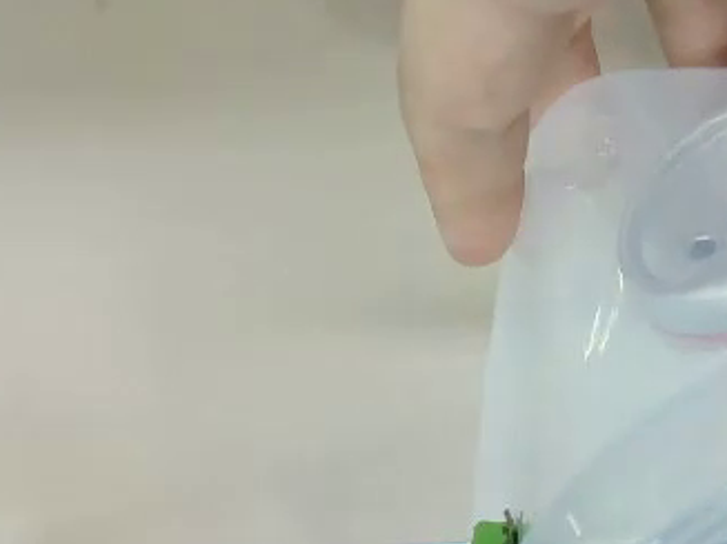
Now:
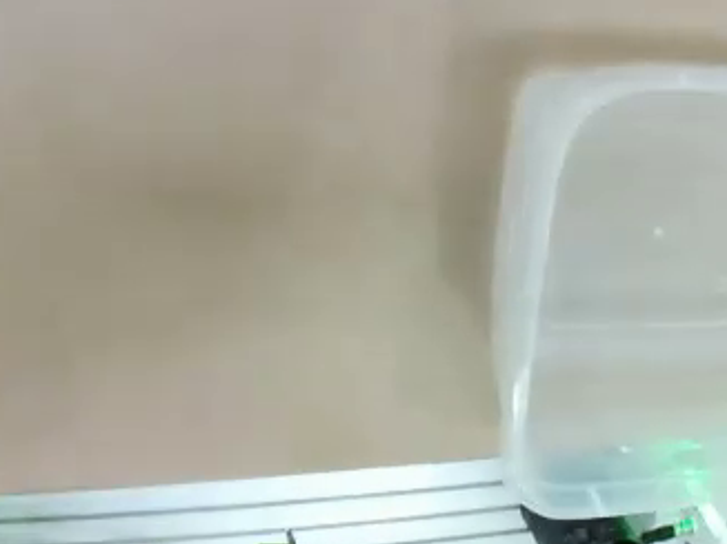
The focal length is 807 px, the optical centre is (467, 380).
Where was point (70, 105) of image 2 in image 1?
[493, 289]
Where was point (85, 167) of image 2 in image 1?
hidden
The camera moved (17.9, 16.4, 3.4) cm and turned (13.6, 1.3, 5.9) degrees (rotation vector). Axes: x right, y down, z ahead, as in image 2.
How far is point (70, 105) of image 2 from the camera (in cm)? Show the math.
Same point in image 1: (493, 289)
Lens distortion: too large to triangulate
Depth by eye ~ 31.3 cm
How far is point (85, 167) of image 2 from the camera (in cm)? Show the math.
Same point in image 1: hidden, so can't triangulate
Depth by eye ~ 33.0 cm
